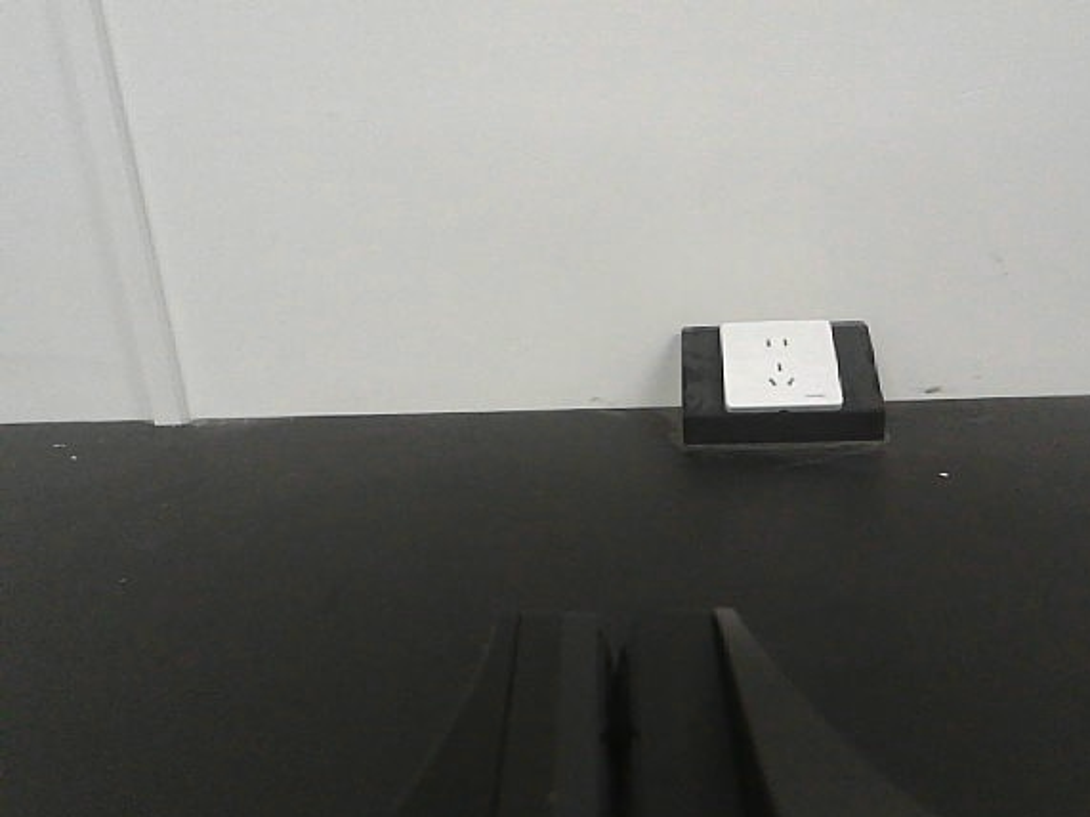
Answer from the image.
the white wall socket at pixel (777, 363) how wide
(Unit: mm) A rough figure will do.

Roughly 82 mm

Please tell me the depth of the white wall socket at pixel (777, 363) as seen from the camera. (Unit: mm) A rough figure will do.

Roughly 688 mm

